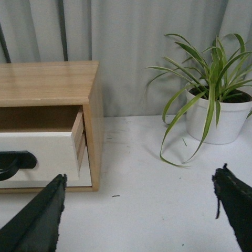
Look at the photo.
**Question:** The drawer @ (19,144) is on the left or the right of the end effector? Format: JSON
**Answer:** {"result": "left"}

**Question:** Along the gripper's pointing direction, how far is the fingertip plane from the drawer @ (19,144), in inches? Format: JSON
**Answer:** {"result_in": 5.7}

